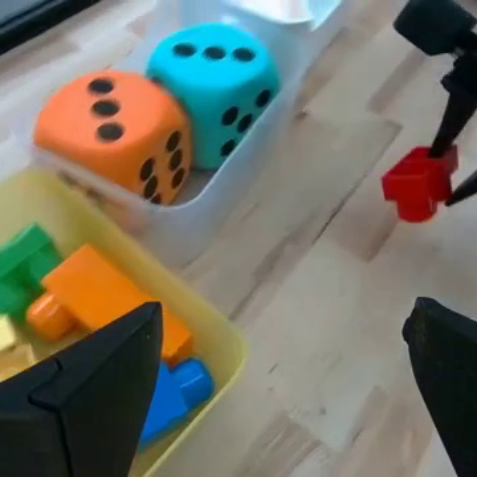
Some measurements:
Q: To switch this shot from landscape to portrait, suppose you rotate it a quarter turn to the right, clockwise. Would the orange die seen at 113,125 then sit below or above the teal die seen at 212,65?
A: above
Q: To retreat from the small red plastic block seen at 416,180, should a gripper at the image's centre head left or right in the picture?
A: left
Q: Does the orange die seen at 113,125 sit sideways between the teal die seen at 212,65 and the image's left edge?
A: yes
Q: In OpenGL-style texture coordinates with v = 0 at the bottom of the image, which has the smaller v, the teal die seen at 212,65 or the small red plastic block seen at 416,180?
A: the small red plastic block
